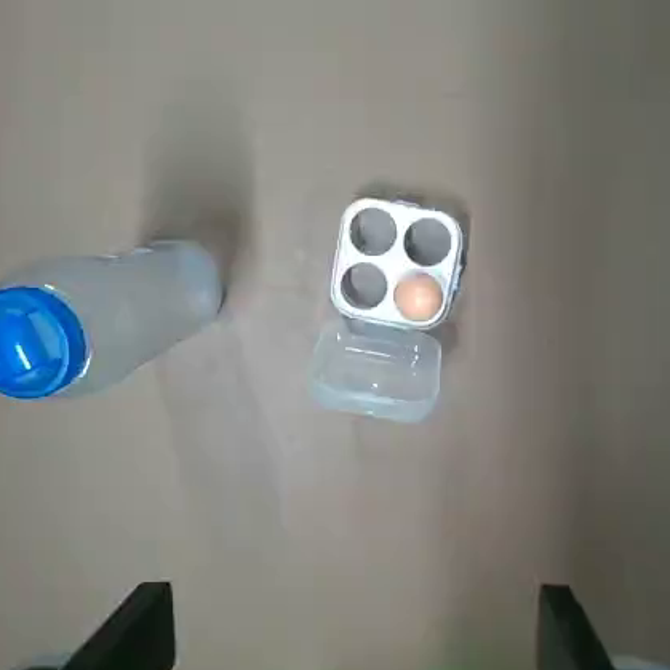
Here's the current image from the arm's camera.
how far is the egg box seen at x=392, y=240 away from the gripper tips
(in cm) about 43.0 cm
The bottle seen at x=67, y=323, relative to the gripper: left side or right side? left
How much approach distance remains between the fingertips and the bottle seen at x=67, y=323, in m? about 0.200 m
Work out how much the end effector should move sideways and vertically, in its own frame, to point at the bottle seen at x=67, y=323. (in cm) left: 17.9 cm and up: 6.5 cm
